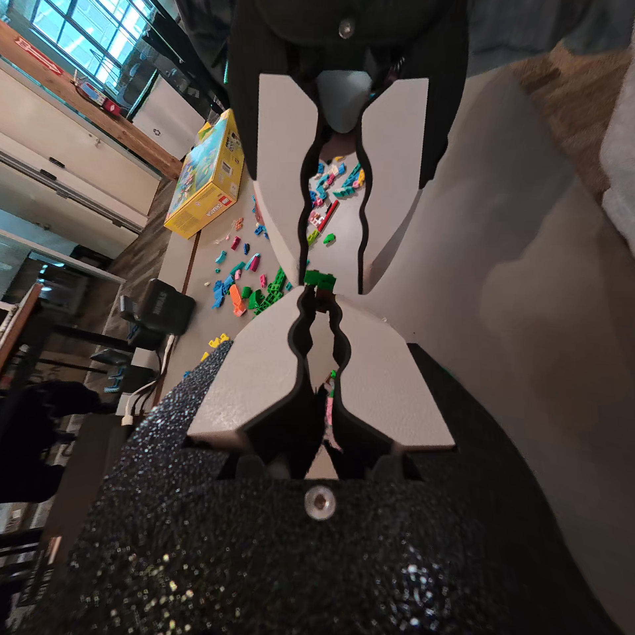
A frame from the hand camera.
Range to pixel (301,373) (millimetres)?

81mm

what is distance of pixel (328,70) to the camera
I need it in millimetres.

119mm

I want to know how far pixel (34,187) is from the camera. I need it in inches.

133in

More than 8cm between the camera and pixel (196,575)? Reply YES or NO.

NO

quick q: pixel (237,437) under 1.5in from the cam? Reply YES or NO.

NO

